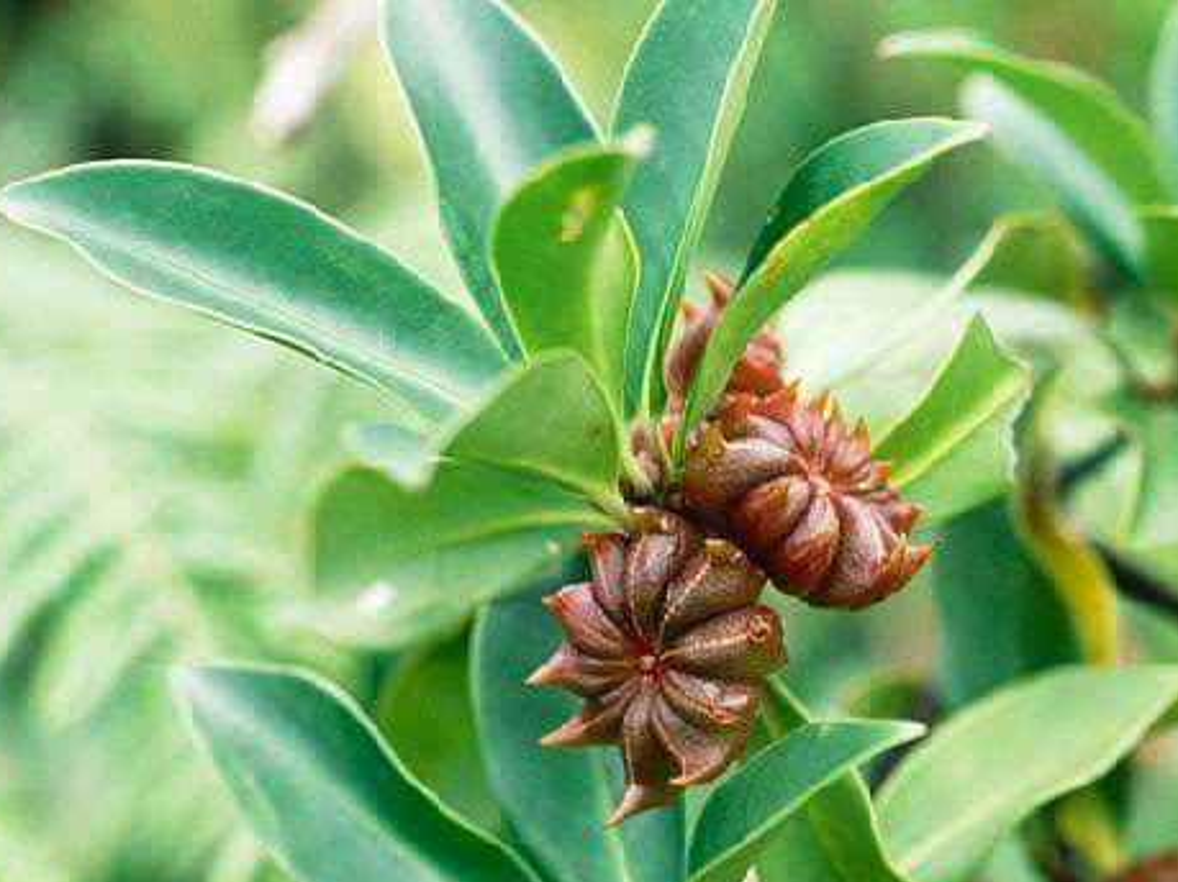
Quick check: the anise seed pod at pixel (663, 655) wider than 2 centimetres?
1. No 2. Yes
2. Yes
The cluster of star anise at pixel (714, 565) is how far from the camera?
1. 182.5 centimetres 2. 32.1 centimetres 3. 57.3 centimetres 4. 102.3 centimetres
2. 32.1 centimetres
